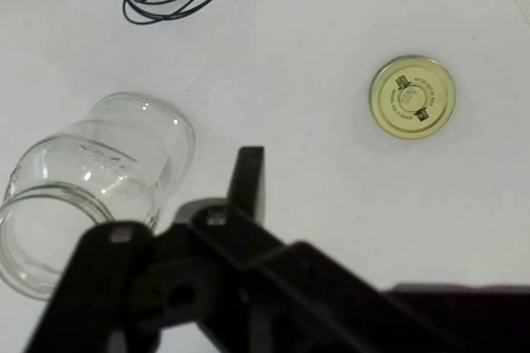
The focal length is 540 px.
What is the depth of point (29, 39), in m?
0.41
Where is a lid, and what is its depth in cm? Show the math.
Pixel: (413, 85)
Edge pixels: (370, 97), (454, 97)
Apparent size = 454 − 370 = 84 px
Physical size ≈ 6.7 cm
Distance from the camera = focal length × physical size / apparent size = 540 × 6.7 / 84 = 43.1 cm
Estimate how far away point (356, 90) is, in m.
0.42
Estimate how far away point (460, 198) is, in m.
0.45
